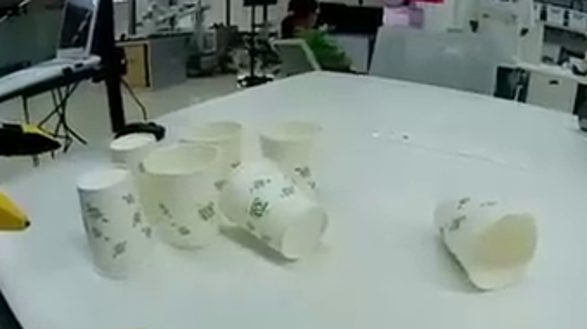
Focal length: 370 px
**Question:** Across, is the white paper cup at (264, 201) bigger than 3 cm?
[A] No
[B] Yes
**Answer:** B

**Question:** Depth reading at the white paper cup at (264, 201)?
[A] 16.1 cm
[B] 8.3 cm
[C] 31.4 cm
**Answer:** C

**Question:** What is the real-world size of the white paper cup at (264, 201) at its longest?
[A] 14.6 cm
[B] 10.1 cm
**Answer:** B

